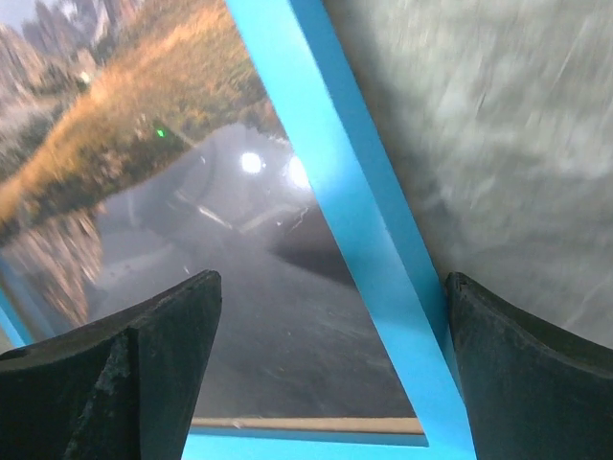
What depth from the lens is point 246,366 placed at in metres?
0.228

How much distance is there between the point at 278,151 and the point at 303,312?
0.074 m

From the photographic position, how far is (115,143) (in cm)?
21.5

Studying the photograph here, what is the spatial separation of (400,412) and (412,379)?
0.145ft

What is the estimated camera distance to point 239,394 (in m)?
0.240

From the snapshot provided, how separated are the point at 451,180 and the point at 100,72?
0.168 metres

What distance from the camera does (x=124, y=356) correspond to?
0.091m

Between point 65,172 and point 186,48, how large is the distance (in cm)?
12.4

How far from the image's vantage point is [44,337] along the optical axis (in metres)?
0.345

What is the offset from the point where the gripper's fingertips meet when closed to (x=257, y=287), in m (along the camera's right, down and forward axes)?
(-0.032, 0.009, 0.051)

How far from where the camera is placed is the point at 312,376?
203 mm

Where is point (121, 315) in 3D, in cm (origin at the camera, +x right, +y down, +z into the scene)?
(-4.4, 2.0, 10.3)

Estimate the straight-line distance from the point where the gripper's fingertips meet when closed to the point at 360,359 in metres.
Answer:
0.055

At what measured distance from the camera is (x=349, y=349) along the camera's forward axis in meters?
0.185

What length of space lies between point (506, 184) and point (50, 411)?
0.126m

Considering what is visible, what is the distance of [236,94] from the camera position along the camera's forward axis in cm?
16.5

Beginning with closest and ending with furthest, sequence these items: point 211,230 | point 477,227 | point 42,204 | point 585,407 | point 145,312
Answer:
point 585,407 → point 145,312 → point 477,227 → point 211,230 → point 42,204

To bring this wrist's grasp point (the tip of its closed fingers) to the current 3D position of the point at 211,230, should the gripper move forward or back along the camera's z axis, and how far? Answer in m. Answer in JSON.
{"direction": "forward", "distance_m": 0.053}

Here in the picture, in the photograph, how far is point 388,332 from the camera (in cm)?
14.4

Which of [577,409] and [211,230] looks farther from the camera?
[211,230]

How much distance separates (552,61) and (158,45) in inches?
5.86

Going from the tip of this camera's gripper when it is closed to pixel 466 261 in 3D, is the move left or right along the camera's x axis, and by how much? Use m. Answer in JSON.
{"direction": "right", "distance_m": 0.048}

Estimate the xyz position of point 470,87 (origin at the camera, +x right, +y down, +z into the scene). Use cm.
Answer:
(5.0, -4.4, 12.2)

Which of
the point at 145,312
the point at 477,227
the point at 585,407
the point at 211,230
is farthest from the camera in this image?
the point at 211,230

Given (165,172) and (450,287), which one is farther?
(165,172)

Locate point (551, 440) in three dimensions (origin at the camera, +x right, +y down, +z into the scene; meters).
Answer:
(0.043, 0.037, 0.068)

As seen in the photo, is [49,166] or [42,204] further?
[42,204]
